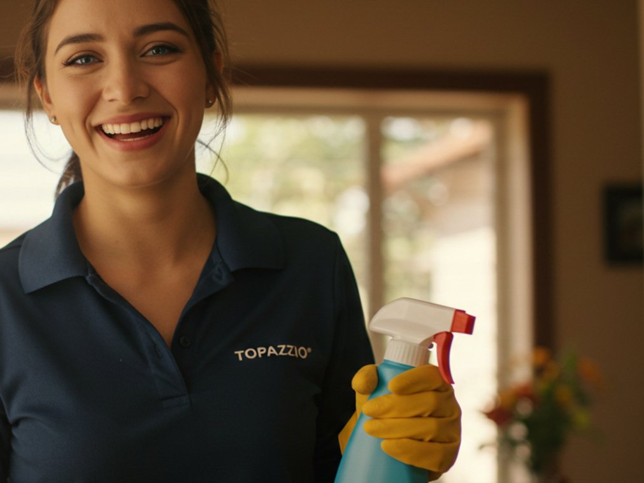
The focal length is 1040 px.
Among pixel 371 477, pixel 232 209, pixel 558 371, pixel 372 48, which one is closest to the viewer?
pixel 371 477

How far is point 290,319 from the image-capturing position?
114 cm

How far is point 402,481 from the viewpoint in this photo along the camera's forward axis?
101cm

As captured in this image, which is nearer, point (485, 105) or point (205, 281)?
point (205, 281)

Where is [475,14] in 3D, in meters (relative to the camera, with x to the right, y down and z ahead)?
(0.66, -0.98, 4.58)

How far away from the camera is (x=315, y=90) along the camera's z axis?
4.38 meters

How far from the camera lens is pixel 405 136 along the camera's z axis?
4.72 meters

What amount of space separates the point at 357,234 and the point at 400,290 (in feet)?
1.06

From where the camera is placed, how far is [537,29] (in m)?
4.66

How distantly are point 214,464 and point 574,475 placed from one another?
3.77 m

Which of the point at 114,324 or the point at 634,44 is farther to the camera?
the point at 634,44

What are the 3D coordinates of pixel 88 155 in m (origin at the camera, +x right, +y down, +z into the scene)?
(-0.25, -0.09, 1.09)

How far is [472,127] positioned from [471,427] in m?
1.35

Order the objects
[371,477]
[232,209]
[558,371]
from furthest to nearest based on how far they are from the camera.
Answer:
[558,371] > [232,209] > [371,477]

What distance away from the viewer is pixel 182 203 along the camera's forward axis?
1173mm

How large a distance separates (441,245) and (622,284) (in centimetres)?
79

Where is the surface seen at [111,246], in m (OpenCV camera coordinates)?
(-0.24, 0.01, 1.16)

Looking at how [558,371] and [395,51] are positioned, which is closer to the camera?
[558,371]

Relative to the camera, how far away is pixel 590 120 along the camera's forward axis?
469cm

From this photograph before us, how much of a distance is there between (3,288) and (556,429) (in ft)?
7.98

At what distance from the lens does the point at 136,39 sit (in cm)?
108

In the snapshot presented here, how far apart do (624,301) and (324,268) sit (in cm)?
369

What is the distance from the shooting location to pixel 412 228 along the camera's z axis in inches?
185
